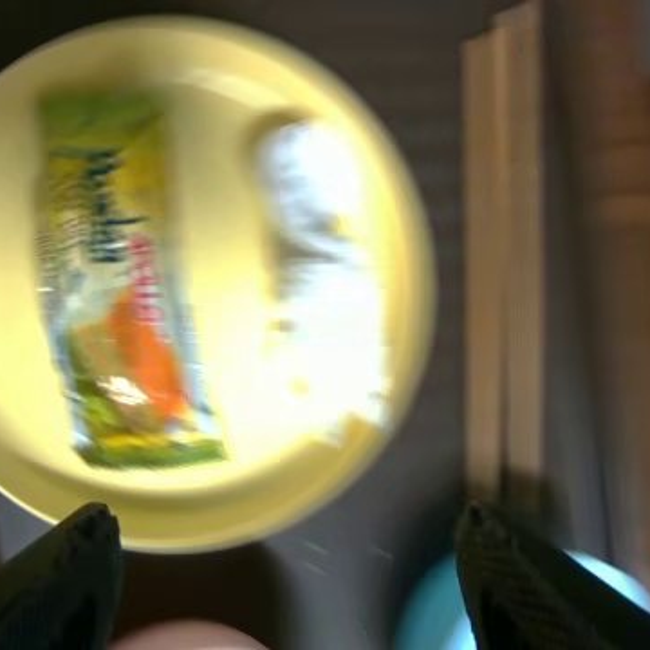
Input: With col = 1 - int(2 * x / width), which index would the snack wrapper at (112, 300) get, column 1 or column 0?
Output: column 1
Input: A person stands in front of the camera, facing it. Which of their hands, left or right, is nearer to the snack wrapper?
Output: right
